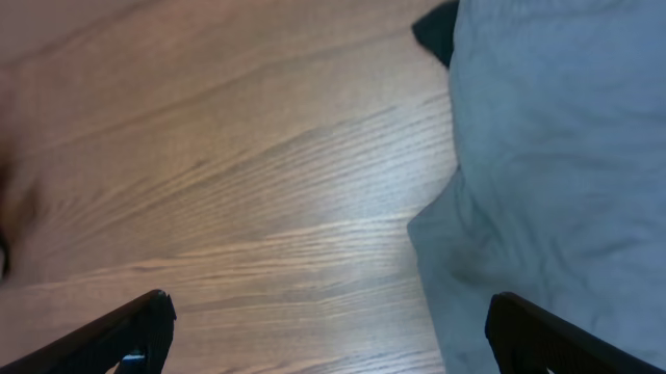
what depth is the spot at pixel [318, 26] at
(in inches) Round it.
17 inches
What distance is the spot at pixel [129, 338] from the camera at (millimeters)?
75 millimeters
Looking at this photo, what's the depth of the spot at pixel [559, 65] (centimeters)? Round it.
32 centimeters
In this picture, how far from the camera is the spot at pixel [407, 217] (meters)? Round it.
0.39 meters
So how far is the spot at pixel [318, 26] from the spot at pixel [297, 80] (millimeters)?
72 millimeters
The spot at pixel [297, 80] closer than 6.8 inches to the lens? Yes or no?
No
